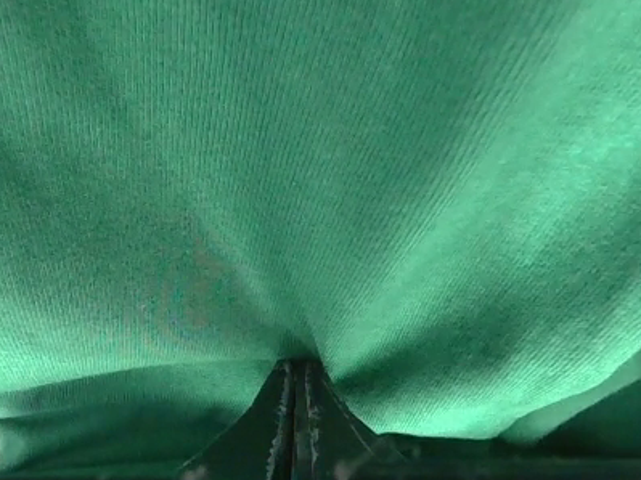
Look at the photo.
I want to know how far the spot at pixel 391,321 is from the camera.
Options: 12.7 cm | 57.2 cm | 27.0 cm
12.7 cm
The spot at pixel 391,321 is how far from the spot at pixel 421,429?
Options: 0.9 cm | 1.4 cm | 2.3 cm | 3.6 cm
3.6 cm
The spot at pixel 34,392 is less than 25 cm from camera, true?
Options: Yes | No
Yes
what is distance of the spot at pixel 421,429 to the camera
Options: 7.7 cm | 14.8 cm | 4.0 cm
14.8 cm
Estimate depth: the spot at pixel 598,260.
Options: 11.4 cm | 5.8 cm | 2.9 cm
11.4 cm
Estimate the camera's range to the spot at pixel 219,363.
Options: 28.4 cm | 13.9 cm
13.9 cm
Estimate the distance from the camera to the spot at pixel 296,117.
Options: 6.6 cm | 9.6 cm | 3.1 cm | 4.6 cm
9.6 cm
